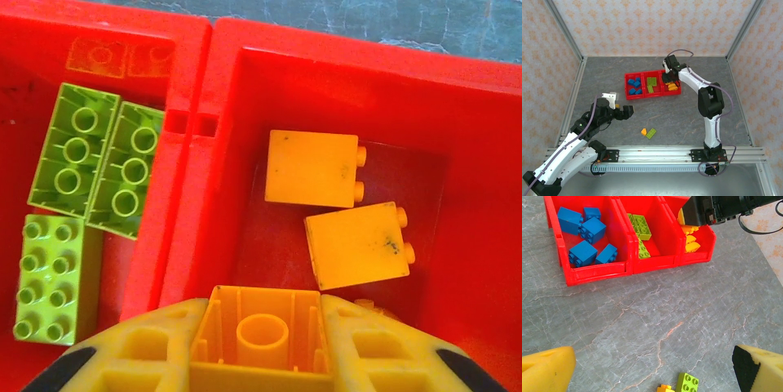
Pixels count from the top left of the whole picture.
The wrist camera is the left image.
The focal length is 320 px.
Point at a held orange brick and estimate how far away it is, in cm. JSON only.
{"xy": [261, 327], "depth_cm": 7.5}
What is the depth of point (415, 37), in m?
0.170
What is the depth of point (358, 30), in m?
0.173
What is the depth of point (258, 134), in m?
0.149
